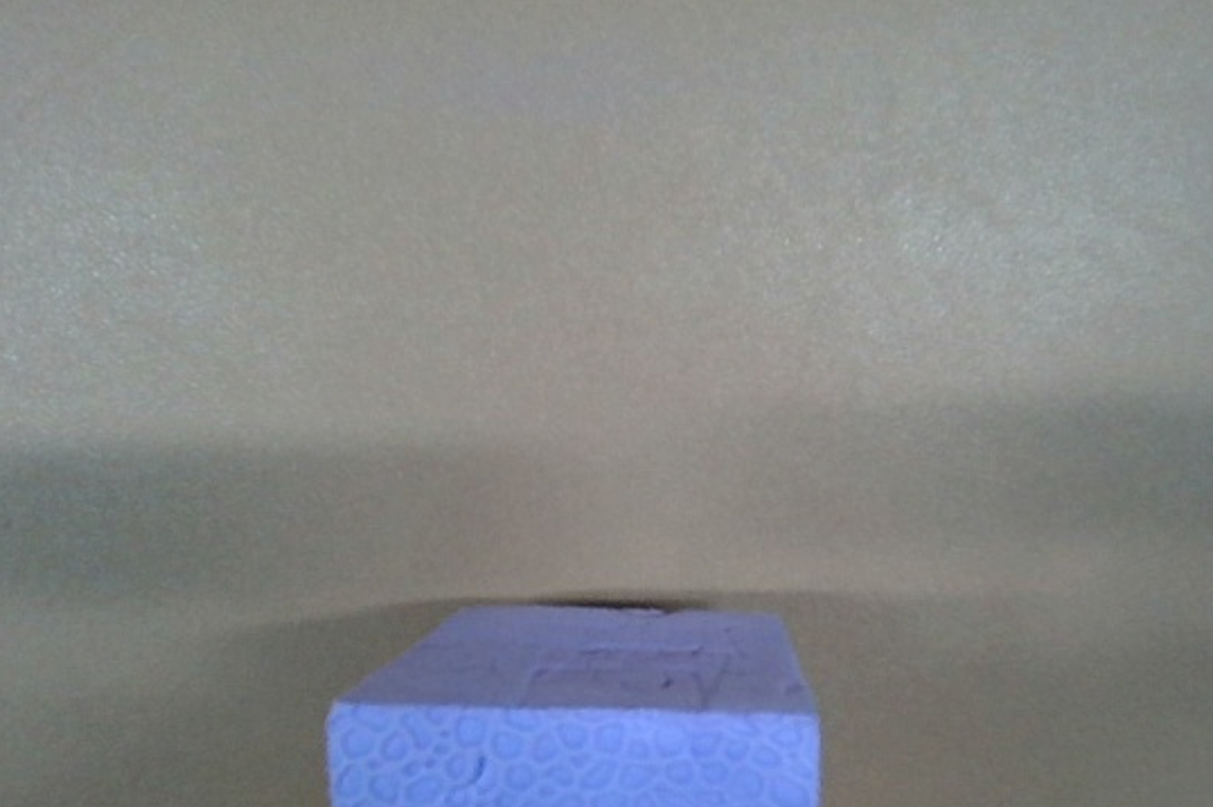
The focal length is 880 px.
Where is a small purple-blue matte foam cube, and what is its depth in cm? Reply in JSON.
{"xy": [562, 763], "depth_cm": 10.4}
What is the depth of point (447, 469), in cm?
17.7
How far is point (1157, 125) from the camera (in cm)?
17.7
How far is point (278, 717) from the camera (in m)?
0.182
